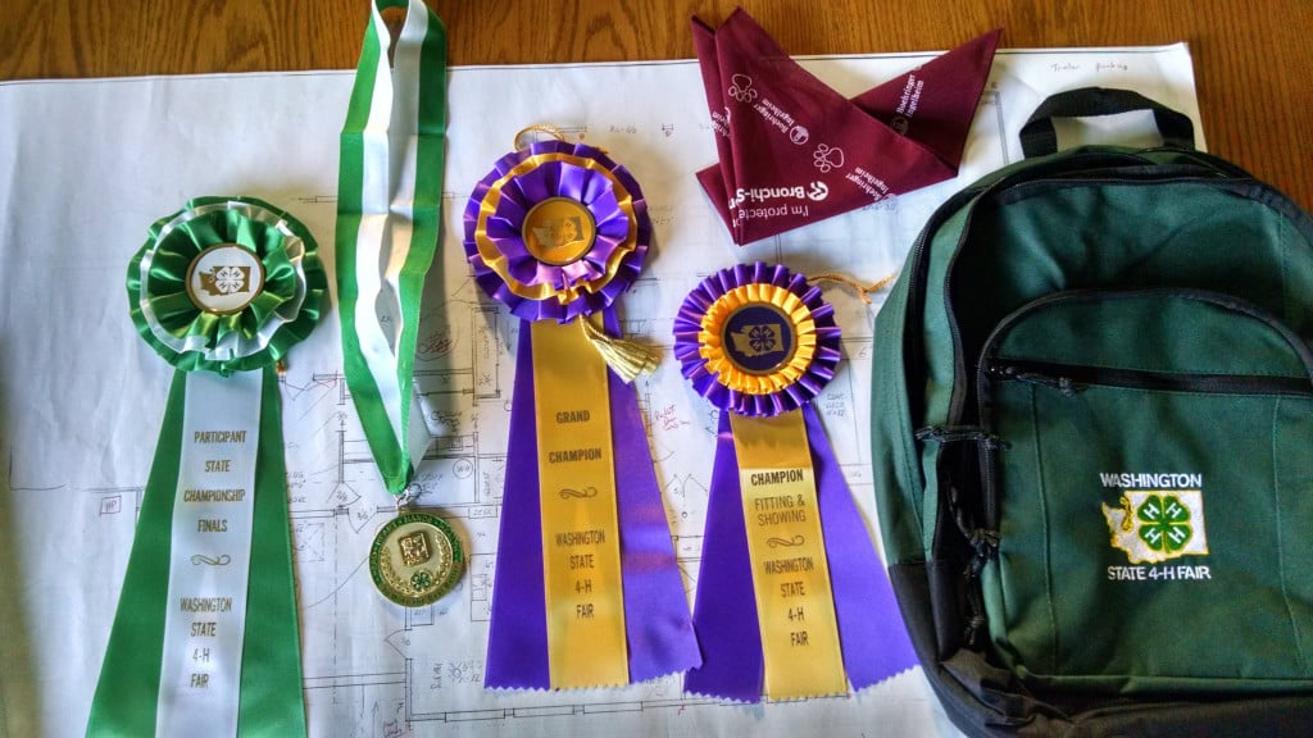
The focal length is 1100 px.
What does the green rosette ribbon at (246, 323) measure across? 12.4cm
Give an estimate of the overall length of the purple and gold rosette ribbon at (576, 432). 34.6cm
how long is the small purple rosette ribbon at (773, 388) 27.5cm
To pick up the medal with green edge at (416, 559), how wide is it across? 5.9cm
